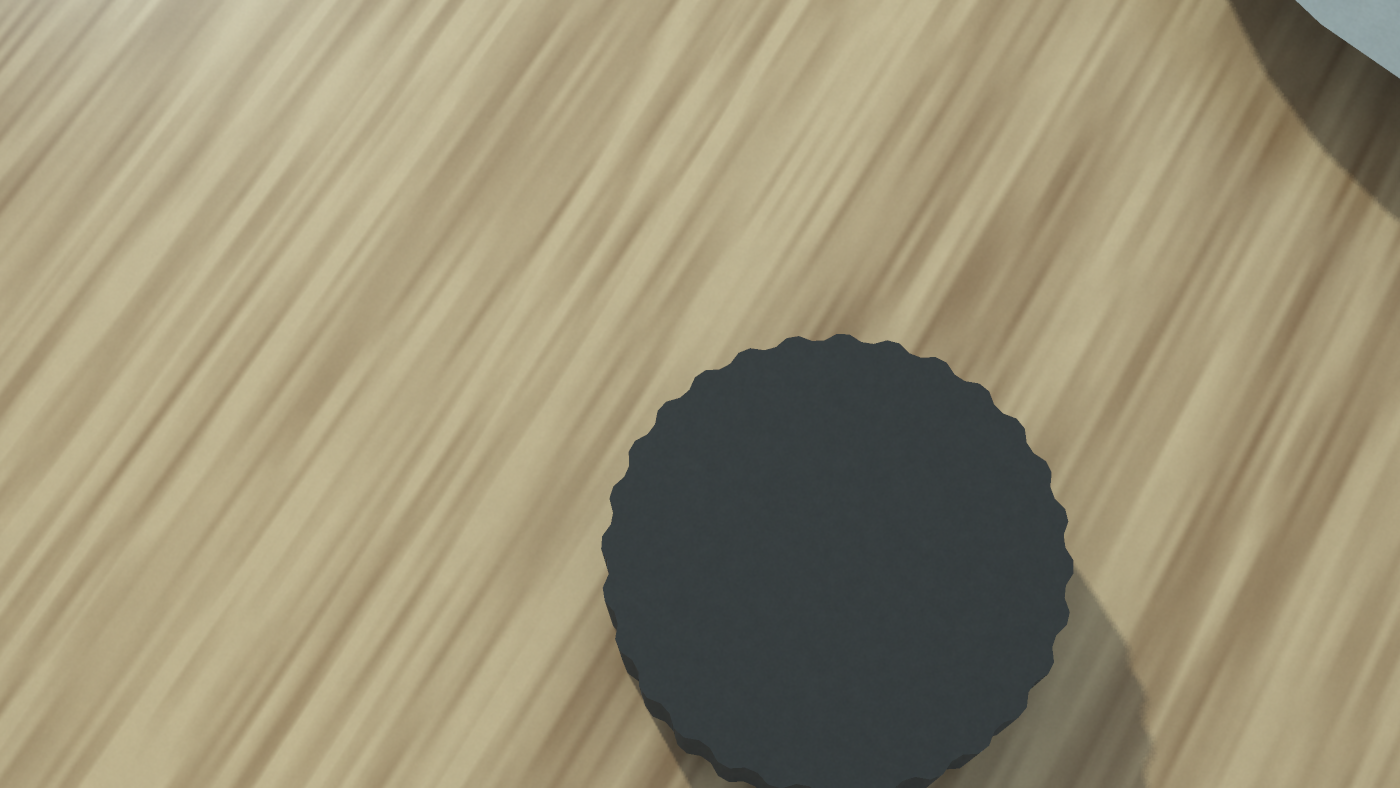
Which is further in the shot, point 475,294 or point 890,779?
point 475,294

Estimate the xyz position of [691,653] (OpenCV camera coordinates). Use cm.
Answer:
(-0.1, 3.1, 19.8)

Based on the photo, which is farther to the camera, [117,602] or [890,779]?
[117,602]

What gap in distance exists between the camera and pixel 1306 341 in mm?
227

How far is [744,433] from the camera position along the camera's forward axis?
207 millimetres

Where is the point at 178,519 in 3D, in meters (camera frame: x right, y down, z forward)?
(-0.069, 0.017, 0.221)

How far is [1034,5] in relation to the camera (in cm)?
24.5

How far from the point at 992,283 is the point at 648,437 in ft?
0.185

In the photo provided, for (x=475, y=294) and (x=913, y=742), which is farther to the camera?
(x=475, y=294)

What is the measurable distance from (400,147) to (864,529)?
0.089 meters

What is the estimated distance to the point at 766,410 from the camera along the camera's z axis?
0.682ft

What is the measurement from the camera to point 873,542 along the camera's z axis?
20.2cm

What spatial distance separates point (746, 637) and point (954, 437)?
36 mm

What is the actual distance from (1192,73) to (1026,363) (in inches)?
2.04

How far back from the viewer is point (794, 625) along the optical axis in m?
0.199

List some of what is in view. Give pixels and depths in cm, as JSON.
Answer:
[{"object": "cap", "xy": [835, 567], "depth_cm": 20.1}]

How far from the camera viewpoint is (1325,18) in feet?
0.732

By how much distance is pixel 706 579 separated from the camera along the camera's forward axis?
201mm
